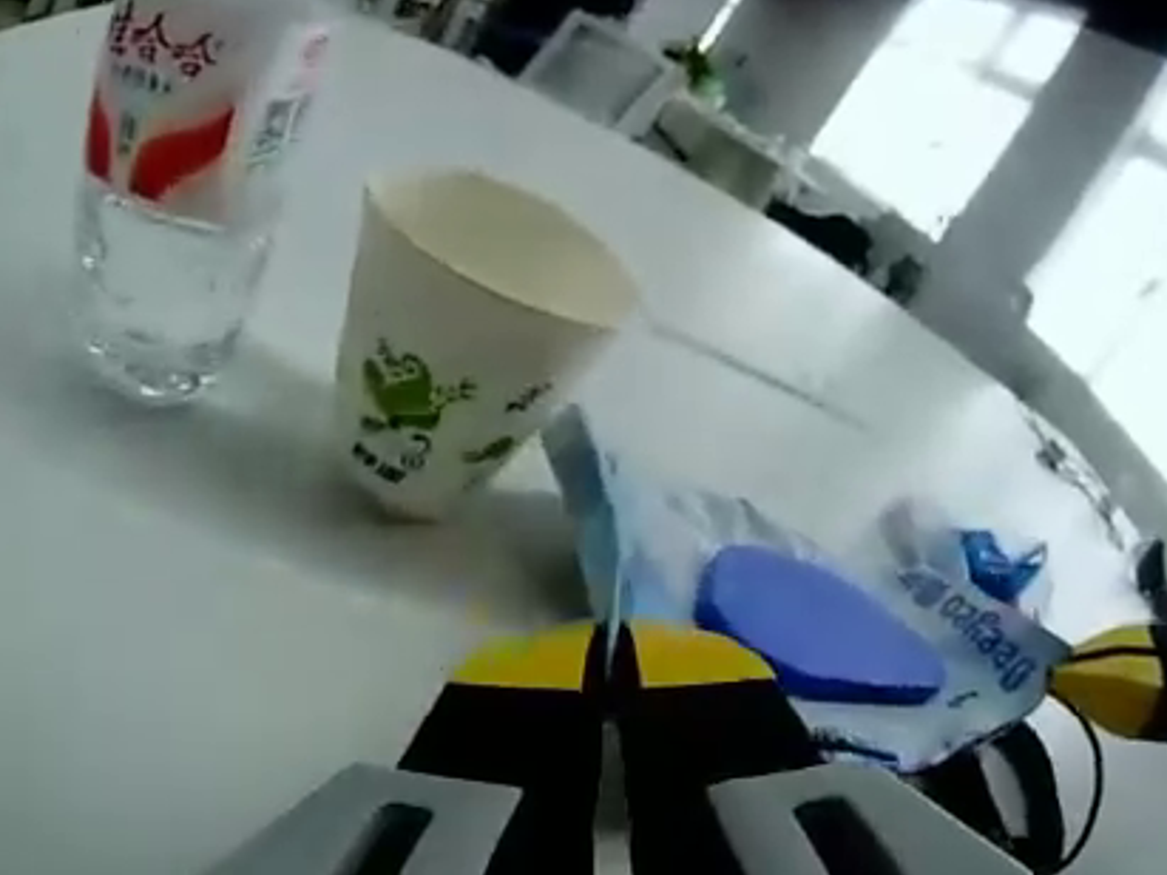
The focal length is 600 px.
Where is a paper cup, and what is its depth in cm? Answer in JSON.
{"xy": [450, 339], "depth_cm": 12.4}
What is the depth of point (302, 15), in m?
0.099
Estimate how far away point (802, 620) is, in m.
0.159
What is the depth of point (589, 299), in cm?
16.2
